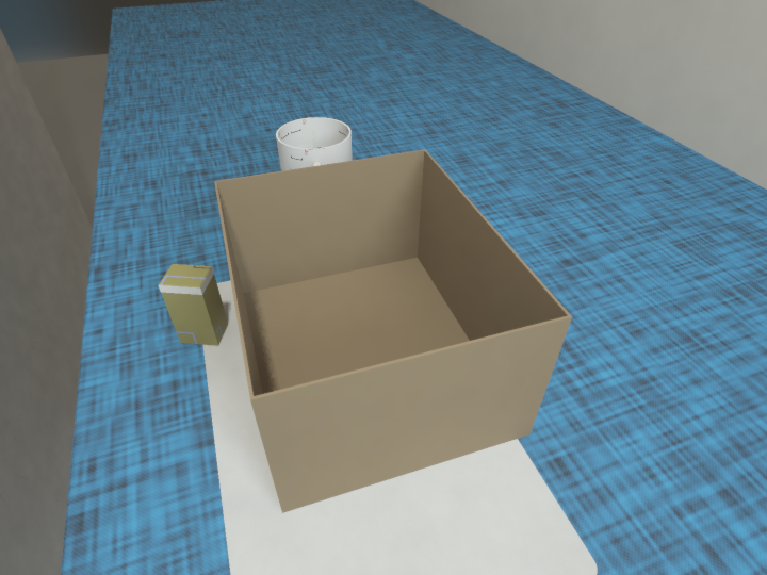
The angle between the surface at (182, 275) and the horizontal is 0 deg.
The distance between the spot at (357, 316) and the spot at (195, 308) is 6 in.
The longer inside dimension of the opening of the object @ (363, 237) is 9 in.
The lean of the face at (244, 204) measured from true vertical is 0 deg.
